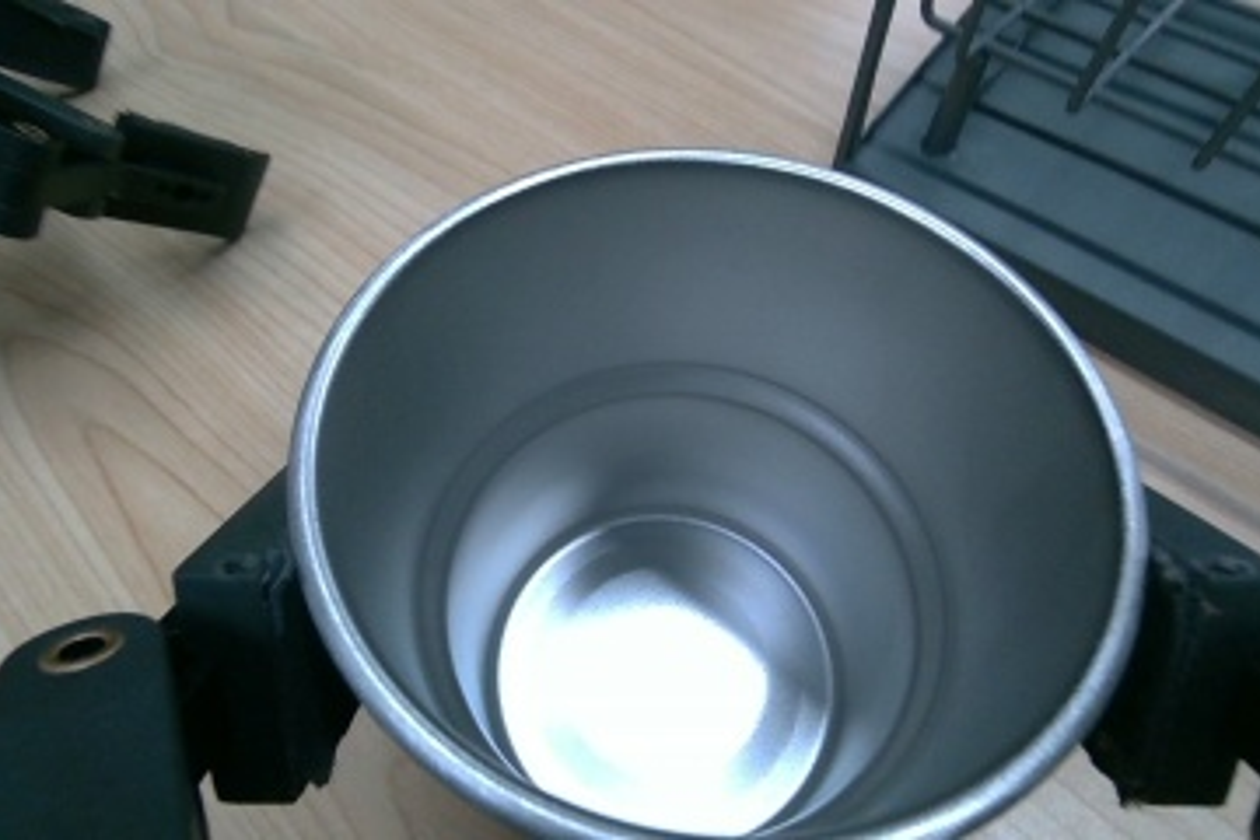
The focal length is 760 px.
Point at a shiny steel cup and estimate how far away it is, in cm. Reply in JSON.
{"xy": [719, 505], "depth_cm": 13.0}
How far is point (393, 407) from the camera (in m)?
0.079
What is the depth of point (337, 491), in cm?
6.8
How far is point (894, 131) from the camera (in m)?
0.204
